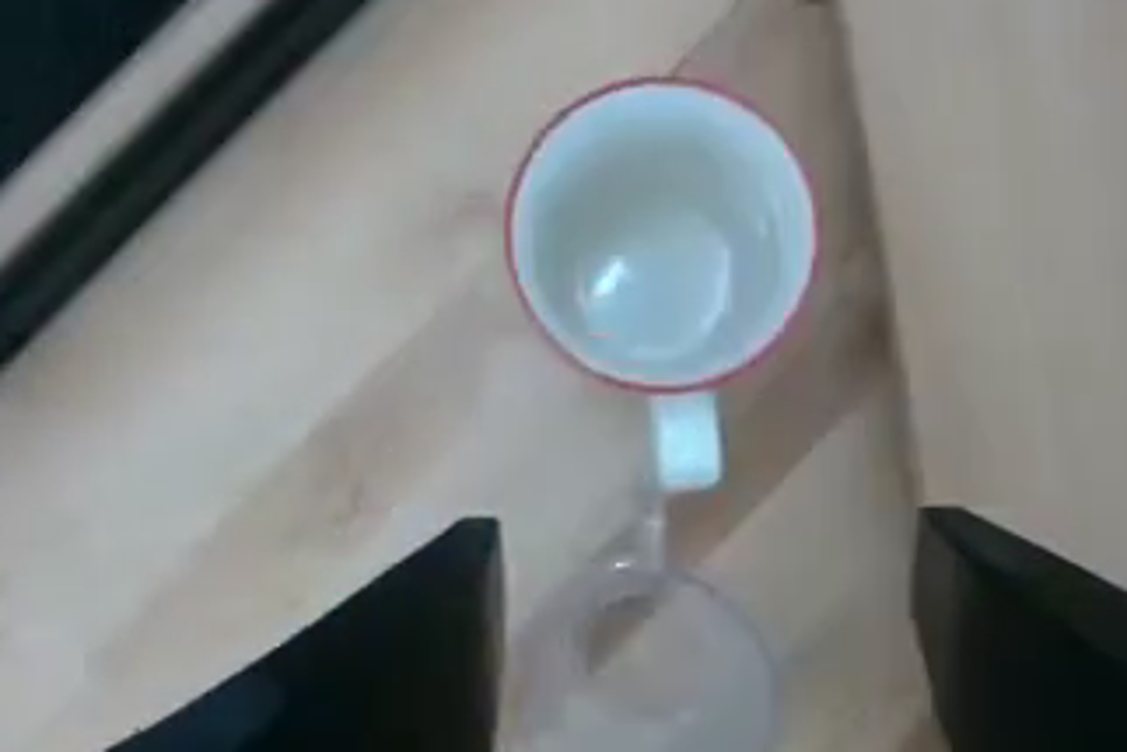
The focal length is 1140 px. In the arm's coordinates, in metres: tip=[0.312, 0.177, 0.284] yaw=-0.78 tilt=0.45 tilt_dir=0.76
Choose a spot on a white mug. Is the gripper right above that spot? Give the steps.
White mug: at (663, 194)
Where the gripper would land: (618, 506)
Offset right in the image ≈ 0.010 m
Offset up in the image ≈ 0.086 m
Image right, in the arm's axes = (cos(yaw), sin(yaw)) = (cos(-0.78), sin(-0.78)) = (0.711, -0.703)
Image up, in the arm's axes = (-sin(yaw), cos(yaw)) = (0.703, 0.711)
Move = offset right × image right + offset up × image up = 0.010 × (0.711, -0.703) + 0.086 × (0.703, 0.711) = (0.068, 0.054) m
New position = tip + move = (0.312, 0.177) + (0.068, 0.054) = (0.380, 0.231) m
Distance to move = √(0.068² + 0.054²) = 0.087 m
Lined up (within 0.02 m)? 0.087 ≥ 0.02, so no
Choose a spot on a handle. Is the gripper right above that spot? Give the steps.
Handle: at (684, 417)
Where the gripper would land: (618, 506)
Offset right in the image ≈ 0.015 m
Offset up in the image ≈ 0.025 m
Image right, in the arm's axes = (cos(yaw), sin(yaw)) = (cos(-0.78), sin(-0.78)) = (0.711, -0.703)
Image up, in the arm's axes = (-sin(yaw), cos(yaw)) = (0.703, 0.711)
Move = offset right × image right + offset up × image up = 0.015 × (0.711, -0.703) + 0.025 × (0.703, 0.711) = (0.028, 0.007) m
New position = tip + move = (0.312, 0.177) + (0.028, 0.007) = (0.340, 0.184) m
Distance to move = √(0.028² + 0.007²) = 0.029 m
Lined up (within 0.02 m)? 0.029 ≥ 0.02, so no
